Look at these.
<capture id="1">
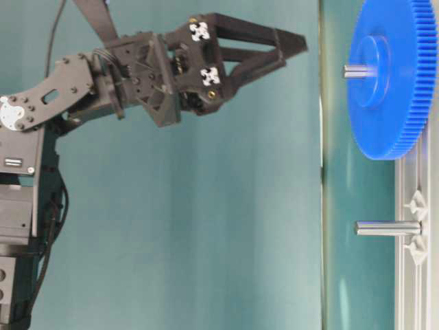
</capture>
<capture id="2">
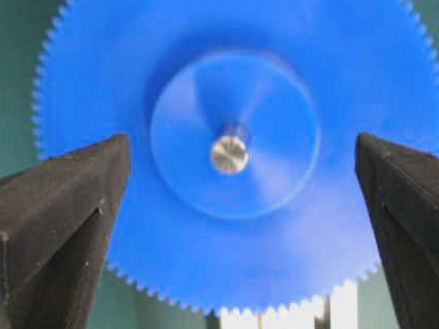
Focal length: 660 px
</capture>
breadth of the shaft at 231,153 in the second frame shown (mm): 12
